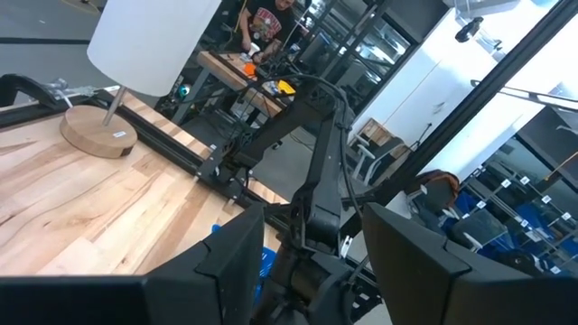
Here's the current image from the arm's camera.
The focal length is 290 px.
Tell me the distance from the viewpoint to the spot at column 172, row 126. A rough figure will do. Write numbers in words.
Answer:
Eighty-eight centimetres
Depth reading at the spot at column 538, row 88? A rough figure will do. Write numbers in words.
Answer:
Three hundred eighty centimetres
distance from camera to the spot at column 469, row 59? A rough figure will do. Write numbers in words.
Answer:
Three hundred ninety-five centimetres
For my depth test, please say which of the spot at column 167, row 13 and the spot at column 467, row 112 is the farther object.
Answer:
The spot at column 467, row 112
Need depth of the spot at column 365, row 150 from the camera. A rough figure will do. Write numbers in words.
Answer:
Four hundred eleven centimetres
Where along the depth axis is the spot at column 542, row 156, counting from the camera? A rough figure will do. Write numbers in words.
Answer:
Four hundred three centimetres
